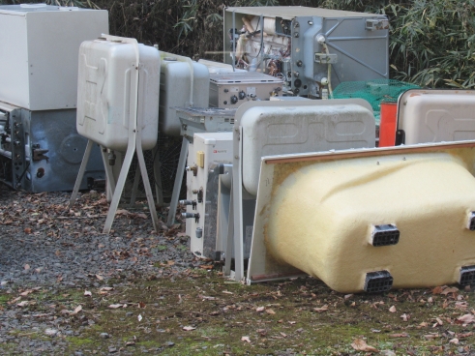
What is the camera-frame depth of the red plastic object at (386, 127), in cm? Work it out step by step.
Edges: (389, 101), (386, 146)
Real size across the line of sight ≈ 29.2 cm
Apparent size = √((389 - 386)² + (146 - 101)²) = 45 px
Focal length ≈ 820 px
Distance = focal length · real size / apparent size = 820 · 29.2 / 45 = 532.1 cm
